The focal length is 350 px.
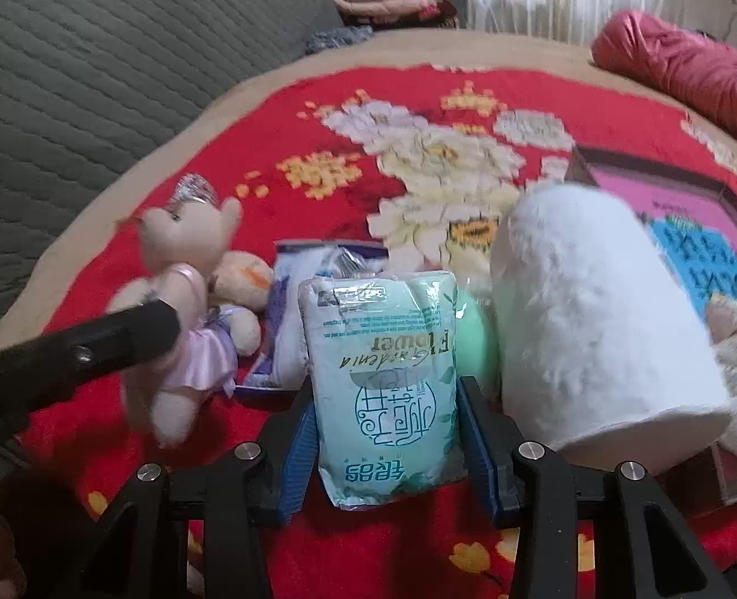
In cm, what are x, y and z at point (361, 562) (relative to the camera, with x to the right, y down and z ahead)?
(-0.5, 11.1, 11.5)

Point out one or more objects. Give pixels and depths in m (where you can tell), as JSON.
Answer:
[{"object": "shallow framed tray", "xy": [736, 202]}, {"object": "pale green tissue pack", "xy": [391, 393], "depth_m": 0.101}, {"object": "white paper roll", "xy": [602, 325], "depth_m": 0.088}]

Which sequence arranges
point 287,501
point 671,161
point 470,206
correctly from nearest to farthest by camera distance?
point 287,501, point 470,206, point 671,161

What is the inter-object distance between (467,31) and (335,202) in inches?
61.80

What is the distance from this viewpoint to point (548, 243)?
12.3 cm

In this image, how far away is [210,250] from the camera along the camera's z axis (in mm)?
134

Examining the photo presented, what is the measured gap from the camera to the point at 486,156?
1.030ft

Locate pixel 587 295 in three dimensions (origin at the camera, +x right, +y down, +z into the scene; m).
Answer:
(0.072, -0.001, 0.098)

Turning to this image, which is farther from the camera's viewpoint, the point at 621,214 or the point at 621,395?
the point at 621,214

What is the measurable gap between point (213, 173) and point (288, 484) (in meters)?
0.37

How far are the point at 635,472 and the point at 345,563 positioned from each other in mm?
118

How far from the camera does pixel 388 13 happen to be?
134.5cm

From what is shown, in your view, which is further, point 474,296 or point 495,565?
point 474,296

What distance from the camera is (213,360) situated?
0.419 feet

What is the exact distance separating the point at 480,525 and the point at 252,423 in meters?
0.12

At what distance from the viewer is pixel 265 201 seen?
11.51 inches

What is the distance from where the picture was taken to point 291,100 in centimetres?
51.4

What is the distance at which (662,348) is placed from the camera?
0.07m
